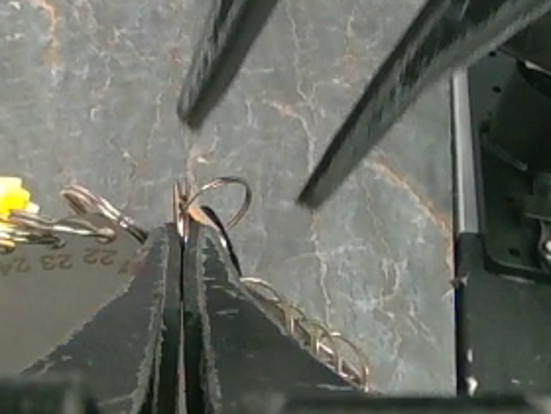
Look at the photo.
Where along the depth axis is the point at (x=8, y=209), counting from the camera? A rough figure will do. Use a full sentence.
The camera is separated from the point at (x=8, y=209) by 0.40 m.
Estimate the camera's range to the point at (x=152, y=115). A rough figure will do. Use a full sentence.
Measured from the camera, the point at (x=152, y=115) is 0.49 m away.
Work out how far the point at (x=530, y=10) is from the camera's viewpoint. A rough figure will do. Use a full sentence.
In this image, the depth of the point at (x=530, y=10) is roughly 0.13 m.
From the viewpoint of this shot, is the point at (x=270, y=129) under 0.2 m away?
no
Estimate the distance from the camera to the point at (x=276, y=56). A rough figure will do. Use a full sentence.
The point at (x=276, y=56) sits 0.54 m from the camera.
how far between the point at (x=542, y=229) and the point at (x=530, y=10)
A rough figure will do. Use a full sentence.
The real-world distance between the point at (x=542, y=229) and the point at (x=530, y=10) is approximately 0.34 m.
